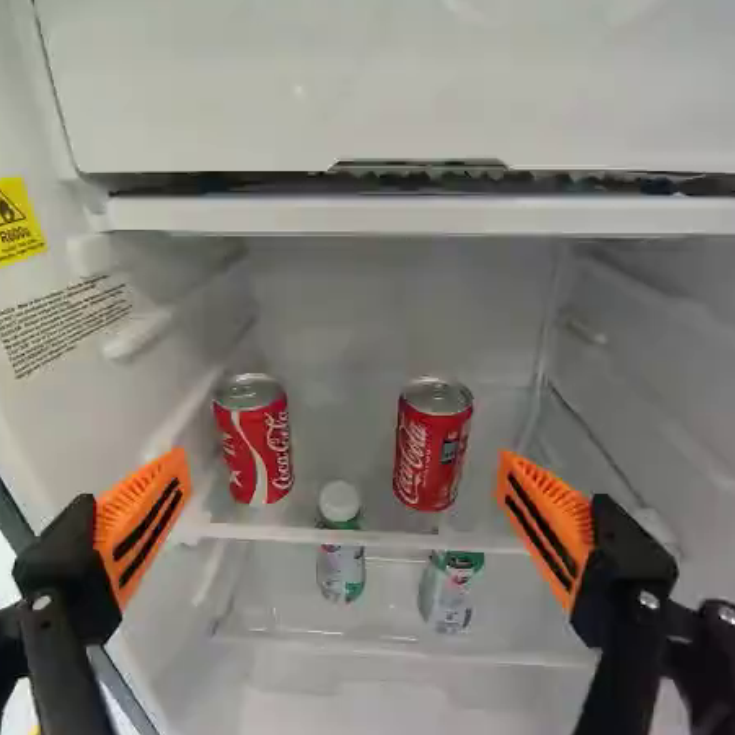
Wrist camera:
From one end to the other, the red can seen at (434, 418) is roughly 112 millimetres.
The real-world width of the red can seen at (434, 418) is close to 52 millimetres.
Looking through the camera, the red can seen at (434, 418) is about 284 millimetres away.
